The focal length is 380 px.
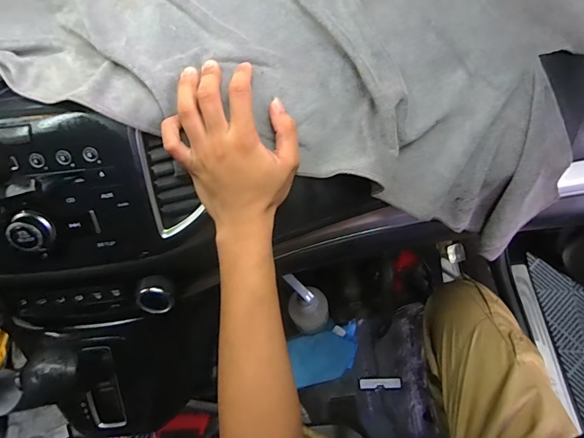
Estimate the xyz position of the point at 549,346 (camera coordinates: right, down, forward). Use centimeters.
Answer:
(56.3, 27.9, 84.0)

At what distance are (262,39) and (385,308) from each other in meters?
0.634

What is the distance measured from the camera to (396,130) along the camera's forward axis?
34.5 cm

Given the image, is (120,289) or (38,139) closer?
(38,139)

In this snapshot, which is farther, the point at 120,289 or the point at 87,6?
the point at 120,289

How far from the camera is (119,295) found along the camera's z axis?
1.386 feet

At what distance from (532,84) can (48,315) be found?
0.567 metres

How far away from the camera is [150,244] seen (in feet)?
1.283

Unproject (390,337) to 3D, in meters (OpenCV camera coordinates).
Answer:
(0.243, 0.292, 0.946)

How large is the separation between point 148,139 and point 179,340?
0.288 metres

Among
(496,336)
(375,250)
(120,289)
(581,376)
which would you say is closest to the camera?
(120,289)

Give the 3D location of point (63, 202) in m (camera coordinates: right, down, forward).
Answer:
(-0.211, -0.015, 0.356)

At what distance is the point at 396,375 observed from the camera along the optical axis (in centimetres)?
91.5

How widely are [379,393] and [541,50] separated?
78.6cm

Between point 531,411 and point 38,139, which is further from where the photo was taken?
point 531,411

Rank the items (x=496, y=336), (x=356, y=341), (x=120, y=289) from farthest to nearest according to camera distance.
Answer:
(x=356, y=341) → (x=496, y=336) → (x=120, y=289)

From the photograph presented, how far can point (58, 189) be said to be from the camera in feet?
1.143

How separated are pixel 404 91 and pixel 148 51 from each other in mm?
235

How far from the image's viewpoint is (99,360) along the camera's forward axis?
469 millimetres

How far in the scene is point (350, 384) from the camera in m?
0.904

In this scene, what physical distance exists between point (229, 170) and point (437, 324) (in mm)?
529

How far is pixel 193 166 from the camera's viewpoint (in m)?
0.339

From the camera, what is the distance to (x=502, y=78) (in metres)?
0.355
